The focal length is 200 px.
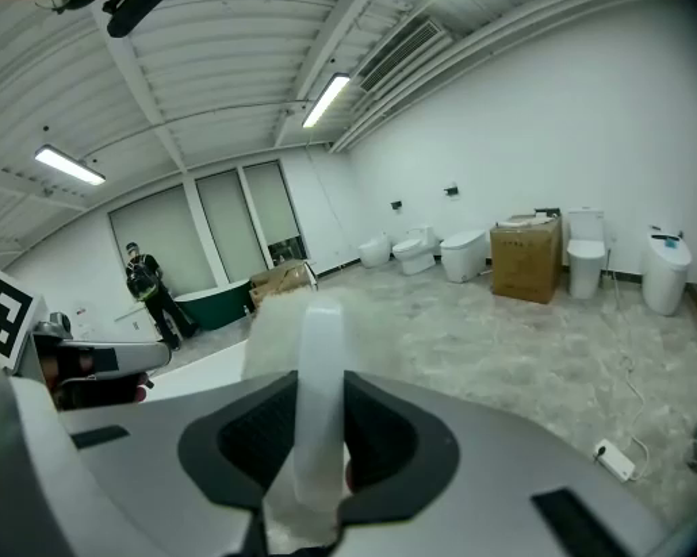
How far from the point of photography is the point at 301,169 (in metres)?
3.828

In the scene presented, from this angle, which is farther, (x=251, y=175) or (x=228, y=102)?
(x=251, y=175)

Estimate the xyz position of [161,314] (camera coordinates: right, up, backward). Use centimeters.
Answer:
(-276.6, -56.7, -231.4)

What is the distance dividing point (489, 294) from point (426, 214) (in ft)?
5.759

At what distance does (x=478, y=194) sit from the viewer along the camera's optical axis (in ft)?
7.871

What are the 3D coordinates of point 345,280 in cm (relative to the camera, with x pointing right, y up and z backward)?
(-4.3, -3.6, -355.8)

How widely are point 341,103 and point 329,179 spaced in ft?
5.355

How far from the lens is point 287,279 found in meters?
2.467

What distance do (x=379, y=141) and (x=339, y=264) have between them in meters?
2.579

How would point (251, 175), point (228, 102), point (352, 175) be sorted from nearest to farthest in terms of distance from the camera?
point (228, 102) → point (251, 175) → point (352, 175)

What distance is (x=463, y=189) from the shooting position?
2.547 meters

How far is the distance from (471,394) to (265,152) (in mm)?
4619

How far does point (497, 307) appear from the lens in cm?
170.0

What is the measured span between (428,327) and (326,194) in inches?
136.18

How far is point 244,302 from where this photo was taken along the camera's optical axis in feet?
9.986

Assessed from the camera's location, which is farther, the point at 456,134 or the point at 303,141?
the point at 303,141

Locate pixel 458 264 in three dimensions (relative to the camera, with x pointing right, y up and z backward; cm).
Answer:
(129.5, 16.1, -230.7)

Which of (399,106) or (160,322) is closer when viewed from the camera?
(160,322)

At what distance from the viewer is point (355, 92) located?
8.060 feet

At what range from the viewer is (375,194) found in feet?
13.094

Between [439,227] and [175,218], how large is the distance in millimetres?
4540

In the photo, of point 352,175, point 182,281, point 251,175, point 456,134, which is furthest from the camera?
point 352,175

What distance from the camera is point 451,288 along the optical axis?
229.9 cm
